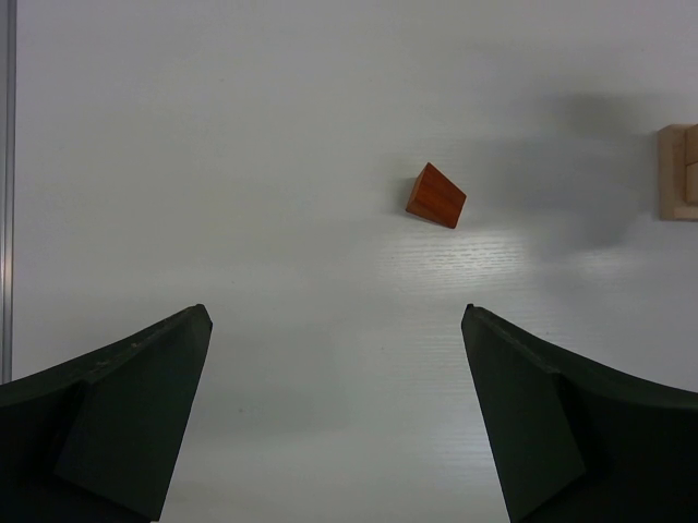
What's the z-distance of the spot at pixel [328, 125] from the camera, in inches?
13.3 in
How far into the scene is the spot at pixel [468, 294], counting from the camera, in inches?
13.1 in
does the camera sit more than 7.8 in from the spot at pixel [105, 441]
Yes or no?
no
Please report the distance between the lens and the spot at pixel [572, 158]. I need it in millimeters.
342 mm
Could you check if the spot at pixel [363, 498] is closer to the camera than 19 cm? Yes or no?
no
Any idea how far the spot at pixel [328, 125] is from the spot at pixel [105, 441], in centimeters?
29.3 cm
